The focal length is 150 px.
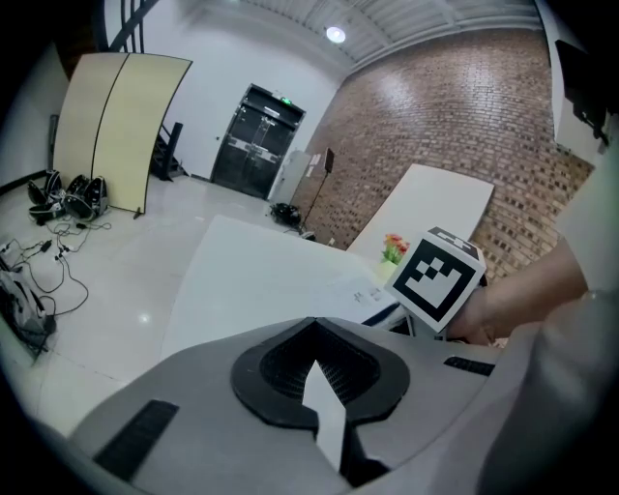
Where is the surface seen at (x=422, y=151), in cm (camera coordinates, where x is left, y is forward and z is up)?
(-126.3, 128.1, 109.0)

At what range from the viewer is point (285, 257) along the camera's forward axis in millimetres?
367

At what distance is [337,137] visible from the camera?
2.90 m

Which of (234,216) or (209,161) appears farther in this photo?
(209,161)

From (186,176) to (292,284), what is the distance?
5.16 meters

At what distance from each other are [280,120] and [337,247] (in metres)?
4.42

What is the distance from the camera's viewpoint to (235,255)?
0.27 m

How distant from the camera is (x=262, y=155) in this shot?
4.08 m

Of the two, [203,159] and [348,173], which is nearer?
[348,173]

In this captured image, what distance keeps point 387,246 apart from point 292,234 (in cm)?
244.5

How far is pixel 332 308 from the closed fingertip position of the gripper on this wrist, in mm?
174

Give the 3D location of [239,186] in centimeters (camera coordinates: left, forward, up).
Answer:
(235.8, 423.7, 191.3)

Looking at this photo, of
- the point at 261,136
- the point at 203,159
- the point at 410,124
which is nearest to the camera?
the point at 410,124

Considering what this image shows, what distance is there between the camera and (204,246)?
0.812ft

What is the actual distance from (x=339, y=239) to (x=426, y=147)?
1648 millimetres

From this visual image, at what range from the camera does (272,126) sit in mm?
3722

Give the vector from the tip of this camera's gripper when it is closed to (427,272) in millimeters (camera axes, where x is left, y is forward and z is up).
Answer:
(-88, -6, 31)

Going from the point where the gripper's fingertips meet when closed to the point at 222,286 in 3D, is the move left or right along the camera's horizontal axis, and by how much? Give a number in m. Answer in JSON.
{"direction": "left", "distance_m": 0.142}

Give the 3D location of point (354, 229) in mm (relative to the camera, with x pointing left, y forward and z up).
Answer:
(-576, 1968, 219)

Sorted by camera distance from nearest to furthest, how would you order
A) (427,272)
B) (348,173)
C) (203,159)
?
(427,272), (348,173), (203,159)

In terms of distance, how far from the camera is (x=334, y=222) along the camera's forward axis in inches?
93.08

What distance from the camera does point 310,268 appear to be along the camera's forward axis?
37.5 centimetres

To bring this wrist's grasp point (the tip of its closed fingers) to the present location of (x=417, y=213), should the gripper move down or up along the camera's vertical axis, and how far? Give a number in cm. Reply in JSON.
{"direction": "up", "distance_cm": 34.2}

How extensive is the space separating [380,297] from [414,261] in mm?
326

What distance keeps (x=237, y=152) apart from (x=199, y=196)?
2.18m

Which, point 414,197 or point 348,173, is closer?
point 414,197

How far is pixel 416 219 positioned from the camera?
1.12 meters
